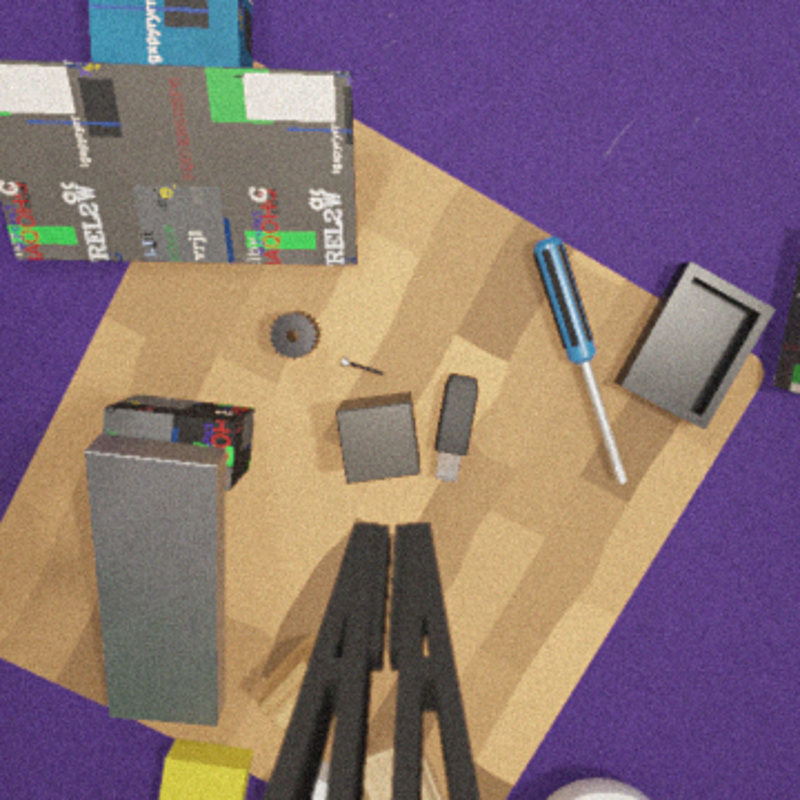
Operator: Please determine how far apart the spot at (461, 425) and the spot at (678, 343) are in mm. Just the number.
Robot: 124
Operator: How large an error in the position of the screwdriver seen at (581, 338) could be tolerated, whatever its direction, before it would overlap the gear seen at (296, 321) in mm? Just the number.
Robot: 116
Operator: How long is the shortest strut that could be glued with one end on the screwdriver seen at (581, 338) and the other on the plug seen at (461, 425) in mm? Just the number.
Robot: 47
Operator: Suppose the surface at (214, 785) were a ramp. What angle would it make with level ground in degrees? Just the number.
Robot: 0
